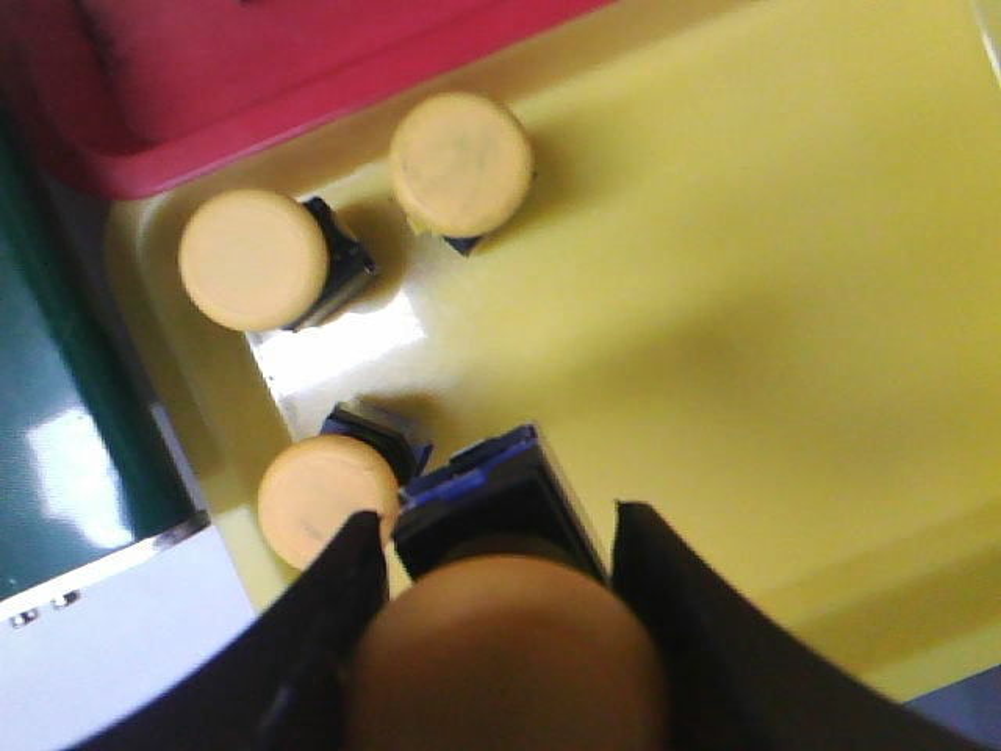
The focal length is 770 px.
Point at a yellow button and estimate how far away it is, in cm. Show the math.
Position in the image: (255, 262)
Endpoints: (182, 273), (325, 245)
Apparent span = √((325 - 182)² + (273 - 245)²) = 146 px
True span ≈ 3.9 cm
Distance from the camera = focal length · true span / apparent span = 770 · 3.9 / 146 = 20.6 cm
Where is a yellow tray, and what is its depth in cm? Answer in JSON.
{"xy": [735, 304], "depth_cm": 28.1}
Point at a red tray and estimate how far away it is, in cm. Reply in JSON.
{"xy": [136, 94], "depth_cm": 27.8}
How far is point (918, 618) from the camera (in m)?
0.275
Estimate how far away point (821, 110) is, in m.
0.276
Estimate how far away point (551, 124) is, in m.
0.278
